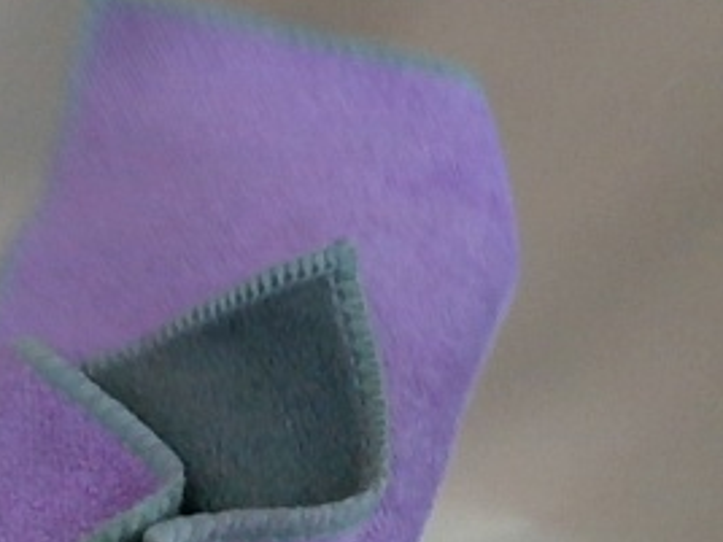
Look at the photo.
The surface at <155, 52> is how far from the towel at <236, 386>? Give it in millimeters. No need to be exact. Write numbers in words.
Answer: One hundred sixty-one millimetres
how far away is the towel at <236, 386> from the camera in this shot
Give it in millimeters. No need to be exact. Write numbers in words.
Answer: One hundred seventy-seven millimetres
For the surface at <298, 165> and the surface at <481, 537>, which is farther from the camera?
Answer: The surface at <481, 537>
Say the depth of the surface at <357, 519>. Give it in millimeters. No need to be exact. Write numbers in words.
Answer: One hundred fifty-nine millimetres
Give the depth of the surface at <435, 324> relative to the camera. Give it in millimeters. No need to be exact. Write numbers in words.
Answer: Two hundred millimetres
